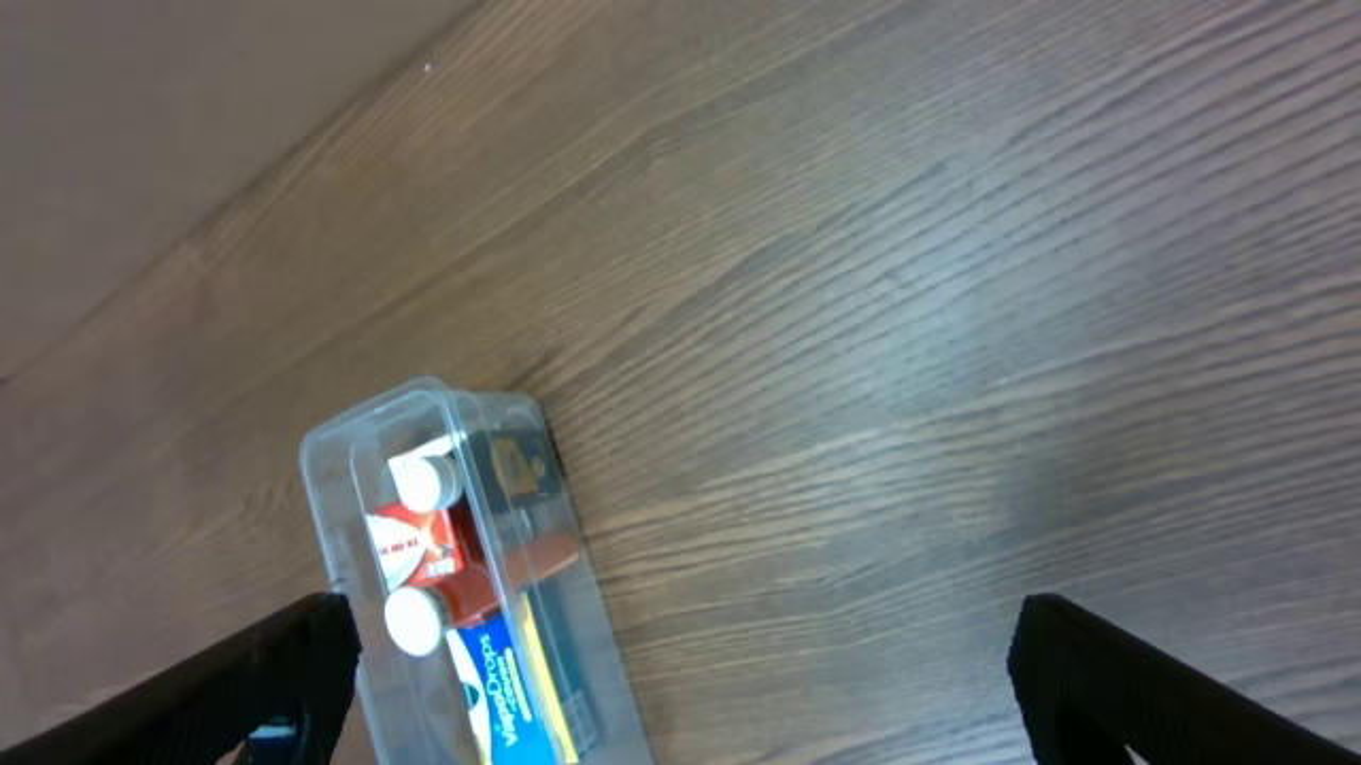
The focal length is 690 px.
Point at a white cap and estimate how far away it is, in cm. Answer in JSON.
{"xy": [413, 615], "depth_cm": 42.7}
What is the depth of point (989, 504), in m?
0.360
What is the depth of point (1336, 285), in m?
0.299
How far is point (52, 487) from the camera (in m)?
0.770
